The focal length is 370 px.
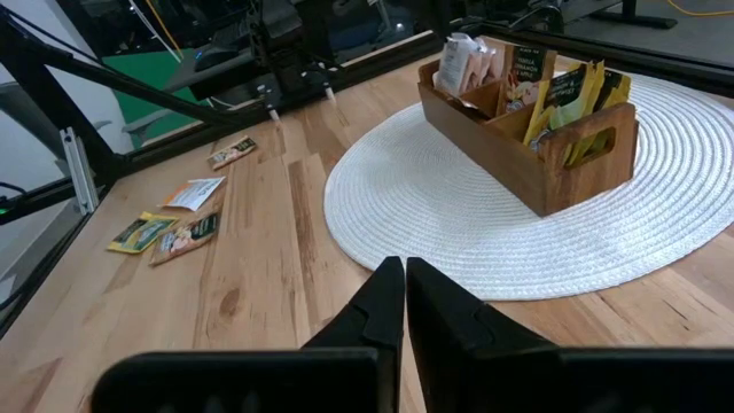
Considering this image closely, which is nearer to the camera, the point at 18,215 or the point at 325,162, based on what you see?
the point at 325,162

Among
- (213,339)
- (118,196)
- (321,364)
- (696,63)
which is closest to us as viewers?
(321,364)

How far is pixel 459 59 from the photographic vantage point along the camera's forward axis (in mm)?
381

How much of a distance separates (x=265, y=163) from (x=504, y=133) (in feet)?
1.10

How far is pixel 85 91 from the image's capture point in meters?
2.21

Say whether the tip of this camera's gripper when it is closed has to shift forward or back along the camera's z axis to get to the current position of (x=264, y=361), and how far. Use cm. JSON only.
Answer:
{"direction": "back", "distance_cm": 7.4}

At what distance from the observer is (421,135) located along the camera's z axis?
1.451 ft

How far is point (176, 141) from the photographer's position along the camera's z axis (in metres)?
0.68

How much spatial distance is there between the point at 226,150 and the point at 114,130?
2.02 m

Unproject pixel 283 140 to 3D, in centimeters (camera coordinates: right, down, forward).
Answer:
(-13.5, -10.4, 57.1)

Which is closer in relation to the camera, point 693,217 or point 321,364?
point 321,364

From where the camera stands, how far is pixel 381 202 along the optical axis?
0.36 metres

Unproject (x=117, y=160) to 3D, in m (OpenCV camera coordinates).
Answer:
(-0.446, -0.085, 0.650)

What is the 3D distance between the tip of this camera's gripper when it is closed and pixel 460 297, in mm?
32

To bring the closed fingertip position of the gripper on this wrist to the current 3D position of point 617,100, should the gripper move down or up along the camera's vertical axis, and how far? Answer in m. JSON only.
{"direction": "up", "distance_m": 0.092}

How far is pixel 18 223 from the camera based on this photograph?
0.61m

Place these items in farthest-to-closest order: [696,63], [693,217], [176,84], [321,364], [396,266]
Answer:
[176,84], [696,63], [693,217], [396,266], [321,364]

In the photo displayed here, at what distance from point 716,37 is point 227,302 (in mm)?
2795

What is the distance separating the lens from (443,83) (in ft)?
1.37

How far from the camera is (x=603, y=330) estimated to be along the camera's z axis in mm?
202

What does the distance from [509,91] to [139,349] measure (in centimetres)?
40.3

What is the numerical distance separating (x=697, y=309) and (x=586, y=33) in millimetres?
3074

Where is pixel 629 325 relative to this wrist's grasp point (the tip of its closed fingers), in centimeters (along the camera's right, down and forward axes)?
(12.8, 4.4, 9.1)

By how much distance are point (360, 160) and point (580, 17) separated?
131.82 inches

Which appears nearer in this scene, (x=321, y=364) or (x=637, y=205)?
(x=321, y=364)

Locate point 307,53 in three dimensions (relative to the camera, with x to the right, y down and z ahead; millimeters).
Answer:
(-116, -277, 669)

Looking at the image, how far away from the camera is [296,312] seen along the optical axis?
282mm
